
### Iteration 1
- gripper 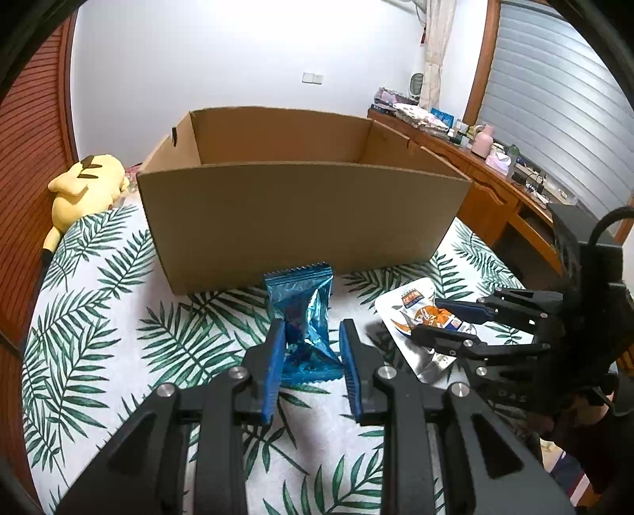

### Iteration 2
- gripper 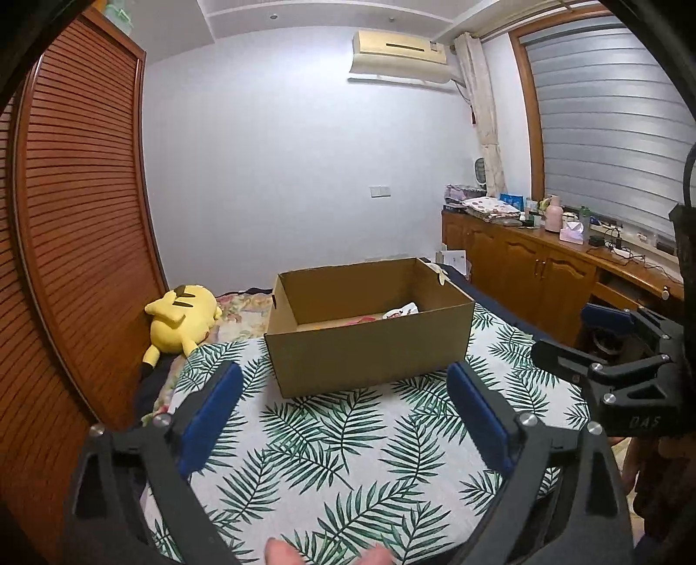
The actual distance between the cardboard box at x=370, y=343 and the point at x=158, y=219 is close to 2190mm.
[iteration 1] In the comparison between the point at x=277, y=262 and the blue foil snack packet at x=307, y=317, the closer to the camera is the blue foil snack packet at x=307, y=317.
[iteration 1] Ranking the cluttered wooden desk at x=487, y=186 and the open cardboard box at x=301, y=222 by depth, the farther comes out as the cluttered wooden desk.
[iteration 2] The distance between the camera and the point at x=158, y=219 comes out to 1746mm.
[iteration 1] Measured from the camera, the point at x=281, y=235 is 191mm away.
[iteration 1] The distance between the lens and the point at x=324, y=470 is 119mm.
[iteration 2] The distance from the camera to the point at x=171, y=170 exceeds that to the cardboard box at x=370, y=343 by 1269mm.
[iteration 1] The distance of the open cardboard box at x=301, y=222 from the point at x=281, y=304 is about 81mm.
